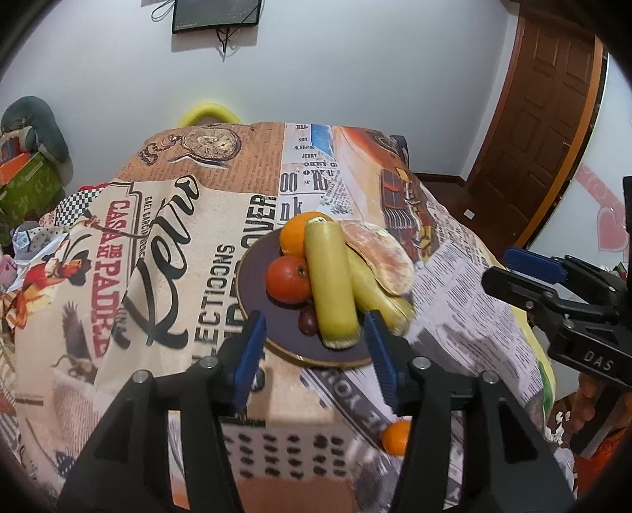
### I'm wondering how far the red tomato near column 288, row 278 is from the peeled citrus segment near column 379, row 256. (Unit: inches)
3.5

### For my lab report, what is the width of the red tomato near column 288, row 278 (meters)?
0.042

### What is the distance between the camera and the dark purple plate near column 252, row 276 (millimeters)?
249

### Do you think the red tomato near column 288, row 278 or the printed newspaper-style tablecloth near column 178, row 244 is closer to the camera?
red tomato

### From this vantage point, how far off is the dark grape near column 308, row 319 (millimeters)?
218

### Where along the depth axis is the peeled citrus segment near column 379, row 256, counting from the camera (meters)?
0.234

